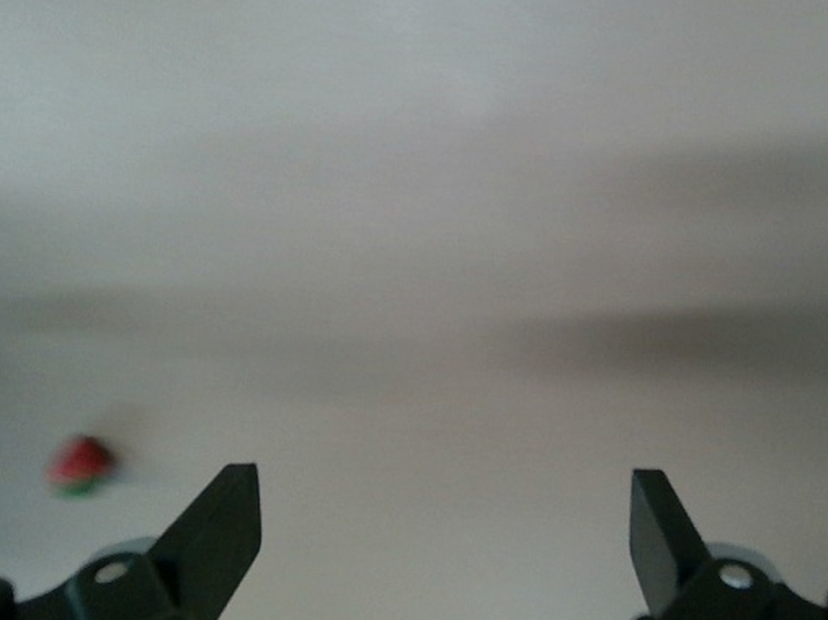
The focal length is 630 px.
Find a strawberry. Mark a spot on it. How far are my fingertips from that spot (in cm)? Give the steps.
Where the fingertips would meet: pixel (450, 480), depth ≈ 16.4 cm
Strawberry: pixel (80, 464), depth ≈ 40.7 cm
Forward = object depth - fingertip depth = 40.7 - 16.4 = 24.3 cm
Right of the fingertips ≈ -25.7 cm
Down from the fingertips ≈ 7.9 cm
Straight-line distance = √(forward² + right² + down²) = √(24.3² + (-25.7)² + 7.9²) = 36.2 cm
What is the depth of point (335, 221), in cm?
33.9
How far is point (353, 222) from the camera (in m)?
0.337
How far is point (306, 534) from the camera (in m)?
0.397
